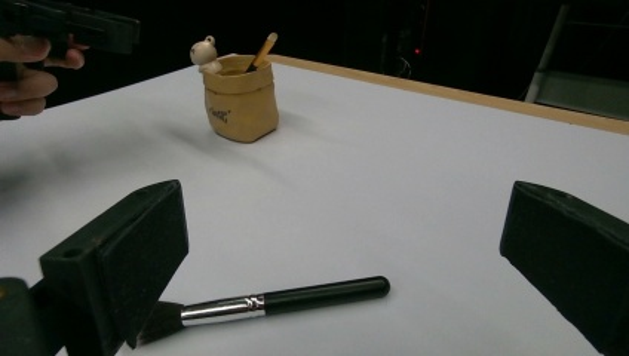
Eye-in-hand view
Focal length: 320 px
Relative to the camera, the spot at (294, 113) sits at a depth of 414mm.
In this image, the depth of the spot at (66, 186) is roughly 307mm.
The actual distance between the spot at (66, 186) and the spot at (411, 114) is close to 377mm.
